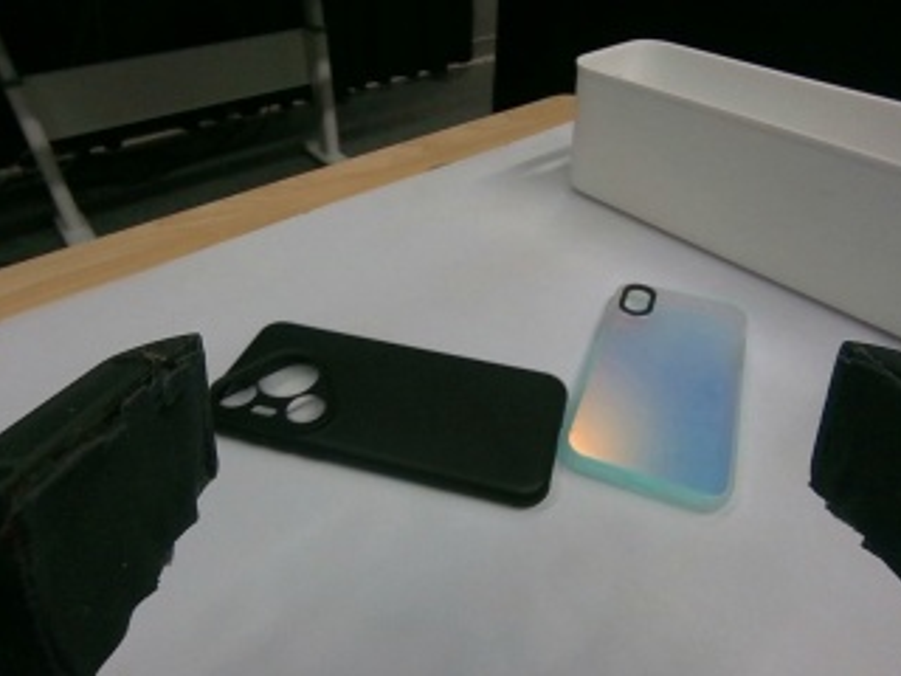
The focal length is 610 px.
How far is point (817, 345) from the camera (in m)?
0.34
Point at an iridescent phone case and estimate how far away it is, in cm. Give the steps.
Position in the image: (649, 437)
Edges: (585, 370), (739, 414)
Span in the image = √((739 - 585)² + (414 - 370)²) = 160 px
Actual span ≈ 7.7 cm
Distance from the camera = focal length × actual span / span in the image = 610 × 7.7 / 160 = 29.4 cm
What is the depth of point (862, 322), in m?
0.36
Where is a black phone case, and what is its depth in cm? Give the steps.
Position in the image: (437, 418)
Edges: (220, 377), (557, 444)
Span in the image = √((557 - 220)² + (444 - 377)²) = 344 px
Actual span ≈ 16.2 cm
Distance from the camera = focal length × actual span / span in the image = 610 × 16.2 / 344 = 28.7 cm
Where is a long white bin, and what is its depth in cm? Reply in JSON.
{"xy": [865, 195], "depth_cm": 31.7}
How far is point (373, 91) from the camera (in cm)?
244.7
